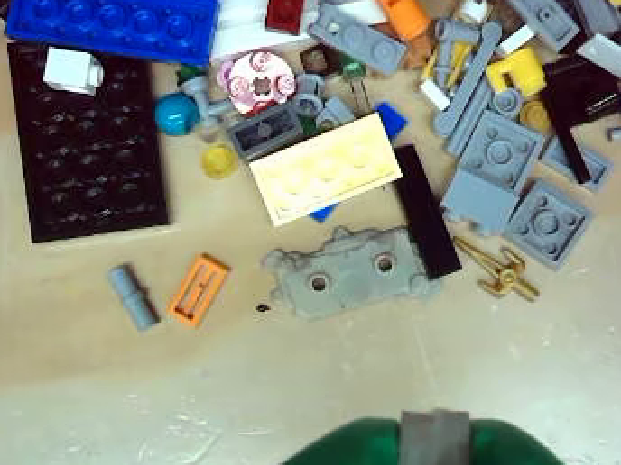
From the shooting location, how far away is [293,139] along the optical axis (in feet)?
0.514

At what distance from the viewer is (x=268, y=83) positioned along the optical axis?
157 millimetres

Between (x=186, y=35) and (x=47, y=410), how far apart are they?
0.332 ft

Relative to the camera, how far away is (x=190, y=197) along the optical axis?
163 mm

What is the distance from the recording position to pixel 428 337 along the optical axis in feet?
0.521

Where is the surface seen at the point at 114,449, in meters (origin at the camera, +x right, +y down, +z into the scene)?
(-0.051, 0.056, 0.160)

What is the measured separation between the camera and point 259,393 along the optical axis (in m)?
0.158

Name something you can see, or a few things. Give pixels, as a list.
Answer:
- short grey pin [130,296]

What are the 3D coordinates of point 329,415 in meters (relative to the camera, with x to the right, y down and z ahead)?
(0.005, 0.047, 0.157)

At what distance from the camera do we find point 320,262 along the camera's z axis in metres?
0.157

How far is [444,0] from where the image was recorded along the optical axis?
15.9cm

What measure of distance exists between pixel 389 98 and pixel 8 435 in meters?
0.132

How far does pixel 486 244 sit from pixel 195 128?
8.0cm

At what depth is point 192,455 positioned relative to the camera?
0.158 metres
